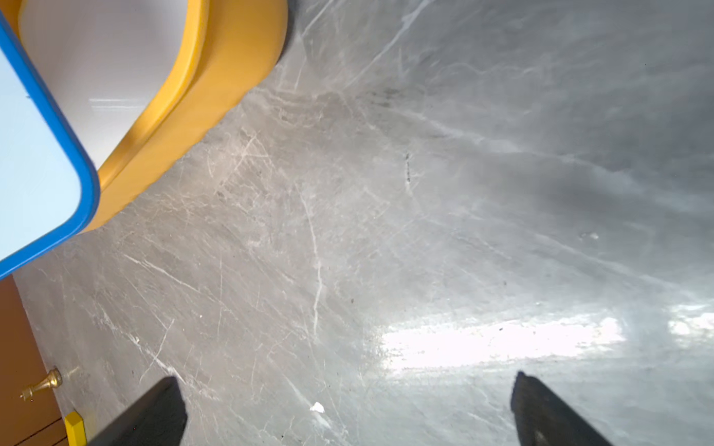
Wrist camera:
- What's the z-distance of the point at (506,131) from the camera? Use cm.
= 14.8
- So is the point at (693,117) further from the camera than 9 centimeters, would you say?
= Yes.
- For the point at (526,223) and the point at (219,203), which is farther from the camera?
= point at (219,203)
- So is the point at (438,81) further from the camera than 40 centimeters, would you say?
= No.
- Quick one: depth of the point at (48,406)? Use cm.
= 65.0
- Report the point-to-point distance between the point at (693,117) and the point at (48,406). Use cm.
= 93.7
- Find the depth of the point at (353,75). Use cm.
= 17.8
